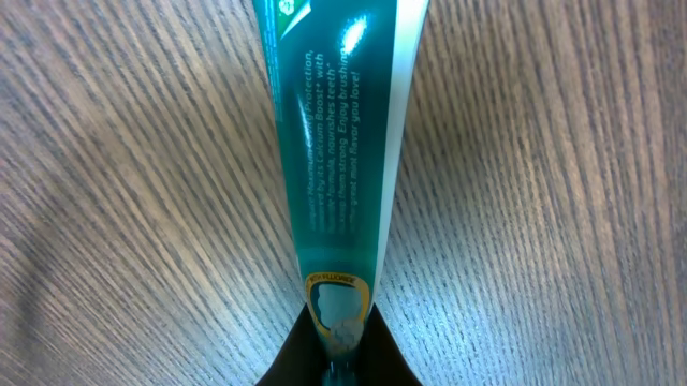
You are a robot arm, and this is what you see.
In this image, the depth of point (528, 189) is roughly 8.6 centimetres.
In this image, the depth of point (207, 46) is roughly 7.2 centimetres.
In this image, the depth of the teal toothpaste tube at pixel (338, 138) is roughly 6.2 centimetres.
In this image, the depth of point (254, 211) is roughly 8.7 centimetres.
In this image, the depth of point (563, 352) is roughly 11.0 centimetres.
